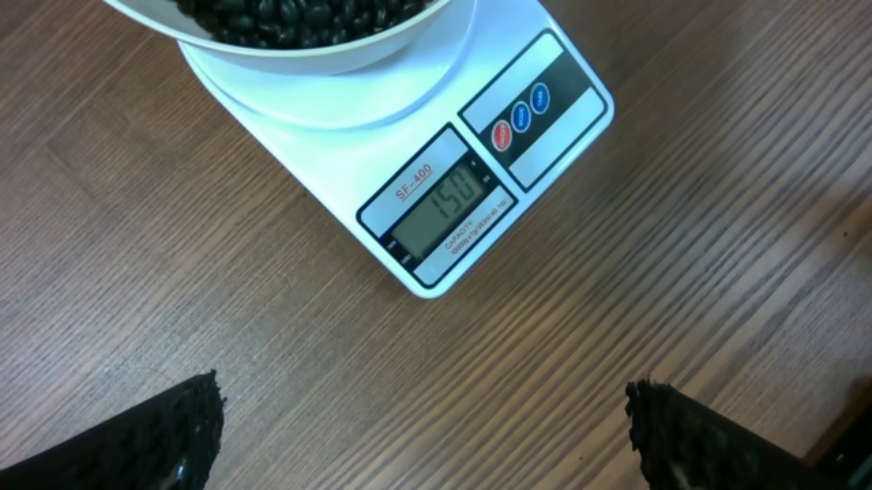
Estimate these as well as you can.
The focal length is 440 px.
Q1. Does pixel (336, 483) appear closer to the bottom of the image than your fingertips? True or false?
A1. True

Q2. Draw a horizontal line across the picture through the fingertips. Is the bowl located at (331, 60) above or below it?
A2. Above

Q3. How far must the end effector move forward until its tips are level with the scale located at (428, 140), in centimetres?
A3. Approx. 15.1cm

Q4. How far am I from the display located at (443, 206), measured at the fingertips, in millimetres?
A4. Approx. 142mm

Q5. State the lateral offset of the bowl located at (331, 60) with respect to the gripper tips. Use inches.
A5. 1.3in to the left

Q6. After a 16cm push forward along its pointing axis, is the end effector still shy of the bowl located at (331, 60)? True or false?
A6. False

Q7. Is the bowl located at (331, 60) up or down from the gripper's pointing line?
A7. Up

